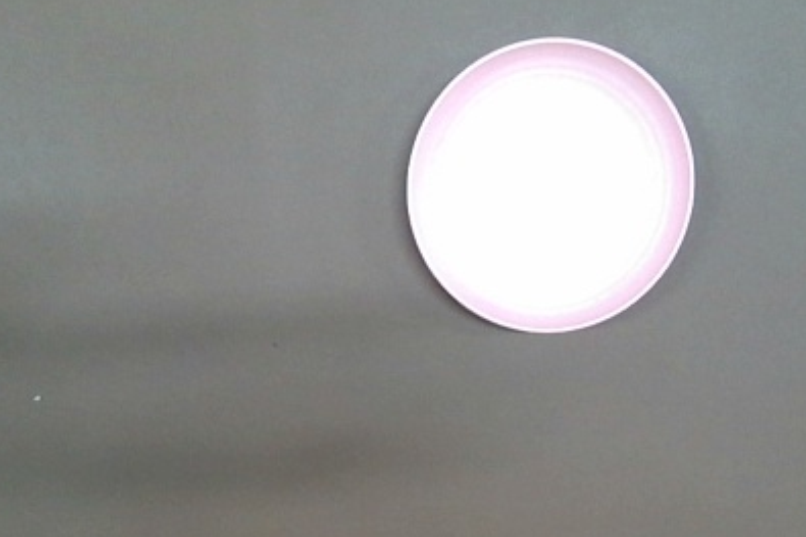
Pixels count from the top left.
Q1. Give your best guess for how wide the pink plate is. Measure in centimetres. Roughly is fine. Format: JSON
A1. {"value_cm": 19}

